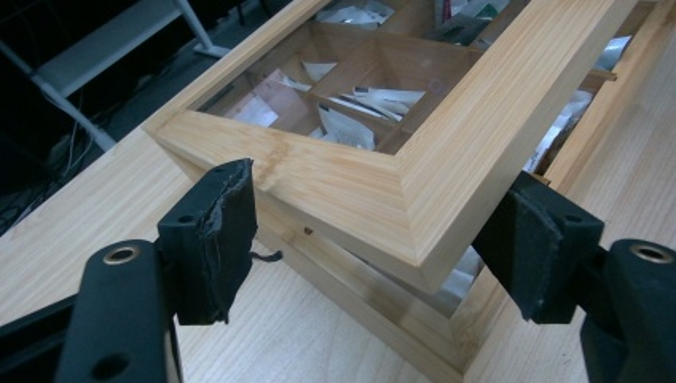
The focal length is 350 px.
<question>Can you tell me whether the surface at (x=509, y=249) or the surface at (x=107, y=101) is closer to the camera?</question>
<answer>surface at (x=509, y=249)</answer>
<question>Estimate the depth separation of the surface at (x=99, y=78) relative to the surface at (x=64, y=51). In centimeters, please.</question>
<answer>29.3</answer>
<question>How far does the camera sit from the surface at (x=275, y=278)? In centimeters, please.</question>
<answer>22.9</answer>
<question>What depth does the camera see the surface at (x=386, y=206) at? In centimeters, please.</question>
<answer>8.0</answer>
